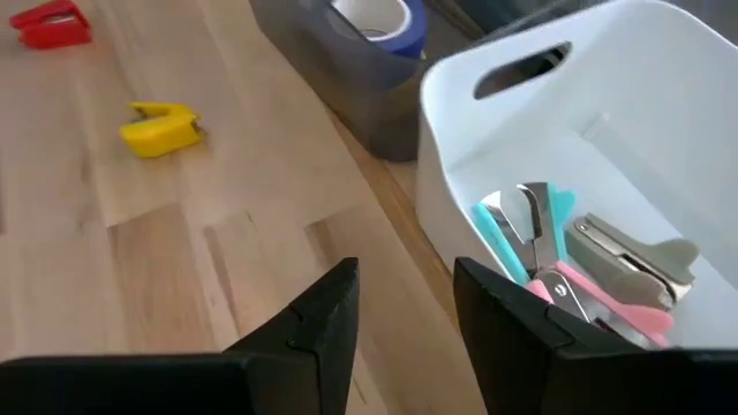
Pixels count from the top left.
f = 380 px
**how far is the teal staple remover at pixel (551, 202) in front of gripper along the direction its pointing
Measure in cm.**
7.5

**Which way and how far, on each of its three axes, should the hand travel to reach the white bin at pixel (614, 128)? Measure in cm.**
right by 12.5, up by 2.3, forward by 12.1

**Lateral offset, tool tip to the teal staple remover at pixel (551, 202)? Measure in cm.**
right by 7.3

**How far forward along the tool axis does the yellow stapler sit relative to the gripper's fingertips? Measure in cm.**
11.0

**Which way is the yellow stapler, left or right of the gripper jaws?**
left

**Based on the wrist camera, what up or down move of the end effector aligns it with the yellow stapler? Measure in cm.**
up by 2.4

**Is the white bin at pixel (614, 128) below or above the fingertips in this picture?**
above

